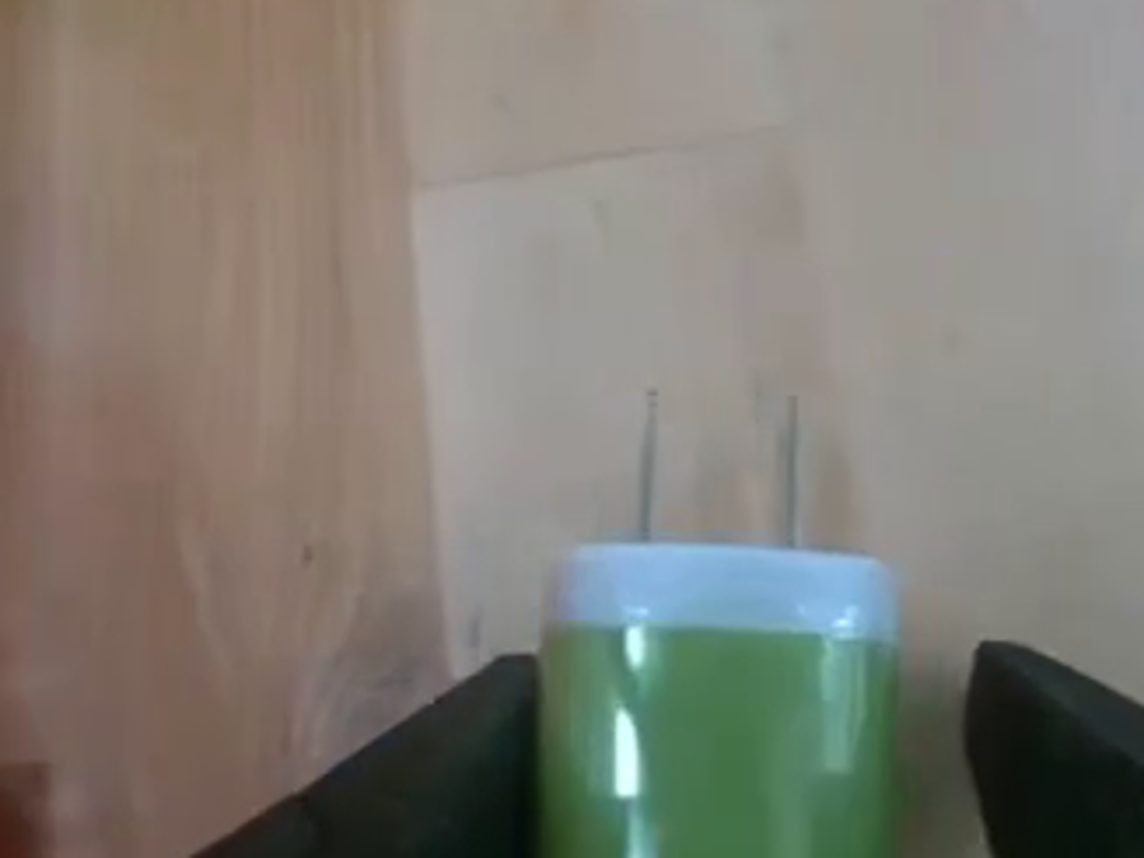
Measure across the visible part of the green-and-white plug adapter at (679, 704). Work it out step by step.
Real size ~ 2.8 cm
Opposite edges: (542, 699), (895, 712)
Size in the image = sqrt((895 - 542)**2 + (712 - 699)**2) = 353 px
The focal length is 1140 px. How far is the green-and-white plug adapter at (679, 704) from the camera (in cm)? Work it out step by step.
Depth = focal length * real size / size in the image = 1140 * 2.8 / 353 = 9.0 cm
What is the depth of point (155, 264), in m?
0.13
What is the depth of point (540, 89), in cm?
13.3
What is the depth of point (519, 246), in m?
0.13
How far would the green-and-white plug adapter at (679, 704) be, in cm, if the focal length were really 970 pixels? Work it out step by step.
Depth = focal length * real size / size in the image = 970 * 2.8 / 353 = 7.7 cm
